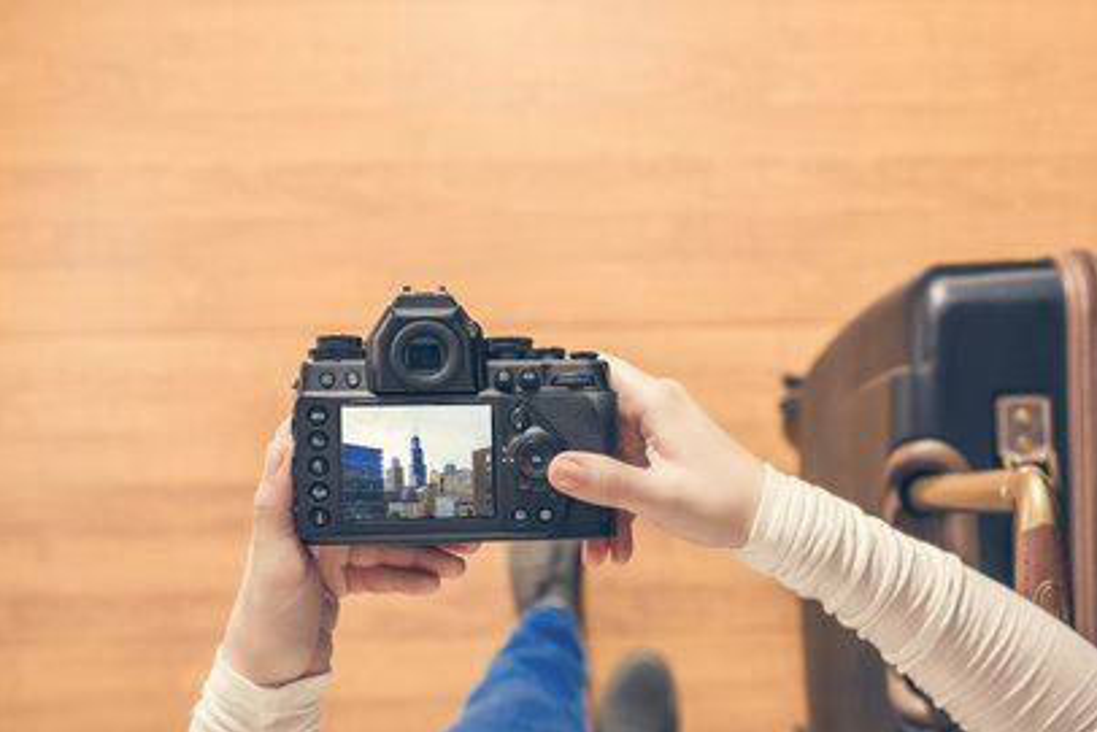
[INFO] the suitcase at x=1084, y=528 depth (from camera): 90.4 cm
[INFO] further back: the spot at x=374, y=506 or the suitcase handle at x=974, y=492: The suitcase handle at x=974, y=492
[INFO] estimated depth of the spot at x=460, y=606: 119.6 cm
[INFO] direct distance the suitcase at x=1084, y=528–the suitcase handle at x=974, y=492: 11.1 cm
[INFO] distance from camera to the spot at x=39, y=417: 118.1 cm
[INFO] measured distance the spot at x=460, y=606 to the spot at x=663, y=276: 37.6 cm
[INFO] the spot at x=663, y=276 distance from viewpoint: 119.3 cm
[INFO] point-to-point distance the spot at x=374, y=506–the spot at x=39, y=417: 67.3 cm
